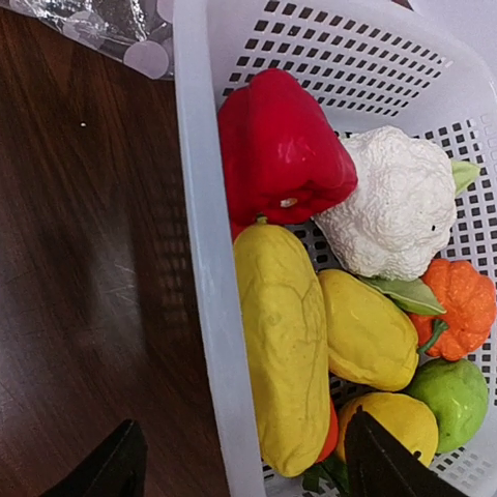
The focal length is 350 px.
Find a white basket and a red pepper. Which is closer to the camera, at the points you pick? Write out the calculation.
White basket: at (374, 62), depth ≈ 20.2 cm
Red pepper: at (289, 170), depth ≈ 15.3 cm
Comparison: 15.3 < 20.2
Answer: red pepper
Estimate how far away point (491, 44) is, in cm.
31.2
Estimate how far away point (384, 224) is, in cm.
19.2
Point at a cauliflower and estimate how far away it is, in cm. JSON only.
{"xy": [387, 230], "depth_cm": 19.3}
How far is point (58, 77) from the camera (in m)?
0.190
